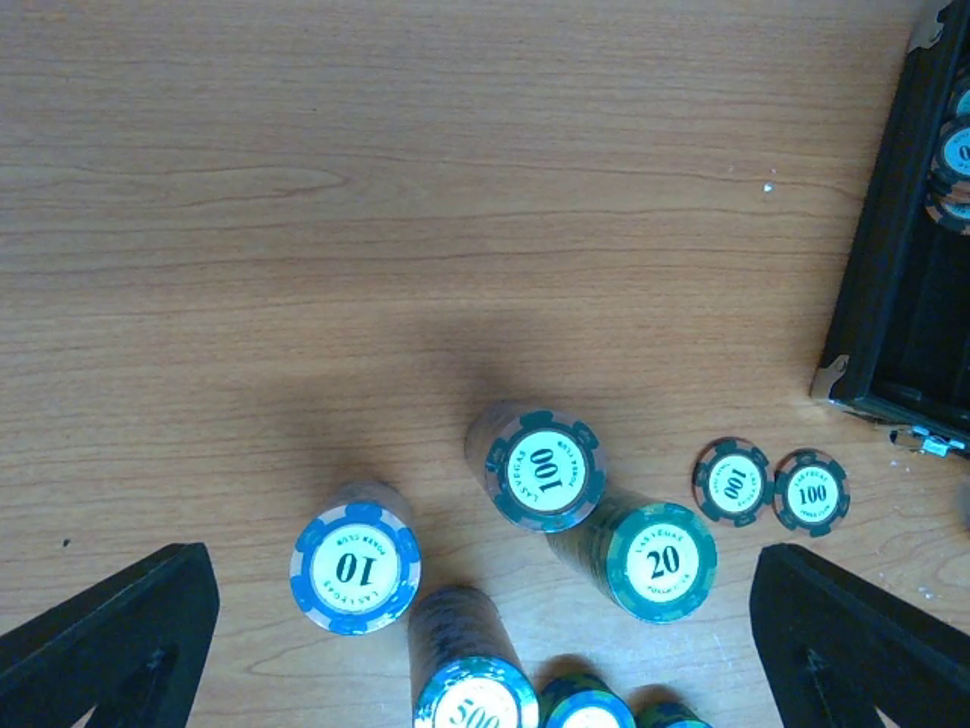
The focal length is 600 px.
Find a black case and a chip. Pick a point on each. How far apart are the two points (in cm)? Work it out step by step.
Black case: pixel (894, 367), depth ≈ 27.8 cm
Chip: pixel (355, 564), depth ≈ 18.1 cm
Difference across the image ≈ 24.3 cm
Depth difference = 27.8 - 18.1 = 9.7 cm
Distance = √(difference across the image² + depth difference²) = √(24.3² + 9.7²) = 26.2 cm
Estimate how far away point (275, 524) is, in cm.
24.4
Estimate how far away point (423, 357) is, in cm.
25.7
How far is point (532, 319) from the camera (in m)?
0.264
